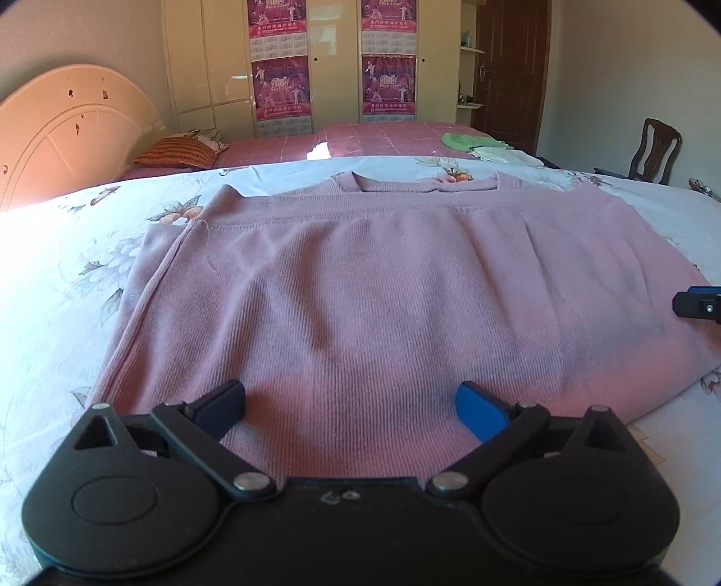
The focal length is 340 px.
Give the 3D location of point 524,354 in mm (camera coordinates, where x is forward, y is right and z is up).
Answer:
(163, 92, -25)

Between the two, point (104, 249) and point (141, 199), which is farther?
point (141, 199)

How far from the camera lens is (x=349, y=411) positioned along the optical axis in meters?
0.145

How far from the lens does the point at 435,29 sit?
67.39 inches

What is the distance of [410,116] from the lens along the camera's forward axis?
7.086 feet

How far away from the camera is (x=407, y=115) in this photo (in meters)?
2.156

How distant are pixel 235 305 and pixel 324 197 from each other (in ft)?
0.503

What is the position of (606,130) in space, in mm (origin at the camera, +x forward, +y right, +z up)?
(1901, 2112, 1473)

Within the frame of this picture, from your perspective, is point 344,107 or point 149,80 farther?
point 344,107

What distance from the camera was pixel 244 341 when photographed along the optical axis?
174 mm

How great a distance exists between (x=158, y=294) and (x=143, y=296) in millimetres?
11

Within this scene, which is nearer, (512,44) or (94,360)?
(94,360)

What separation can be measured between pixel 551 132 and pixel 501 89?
0.729m

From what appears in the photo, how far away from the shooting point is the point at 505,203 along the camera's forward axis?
0.302 m

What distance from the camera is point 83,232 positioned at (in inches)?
11.38

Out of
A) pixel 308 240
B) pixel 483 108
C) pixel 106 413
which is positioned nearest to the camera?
pixel 106 413

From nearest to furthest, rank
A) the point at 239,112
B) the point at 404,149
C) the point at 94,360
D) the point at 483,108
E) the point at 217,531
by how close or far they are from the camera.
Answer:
1. the point at 217,531
2. the point at 94,360
3. the point at 404,149
4. the point at 239,112
5. the point at 483,108

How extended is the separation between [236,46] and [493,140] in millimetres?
1741

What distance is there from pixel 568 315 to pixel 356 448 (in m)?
0.156

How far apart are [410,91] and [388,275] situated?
2.410 metres

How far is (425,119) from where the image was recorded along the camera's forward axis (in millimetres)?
2191

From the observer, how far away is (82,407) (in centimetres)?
13.9

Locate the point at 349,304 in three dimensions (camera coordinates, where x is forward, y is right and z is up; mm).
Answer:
(195, -2, 2)
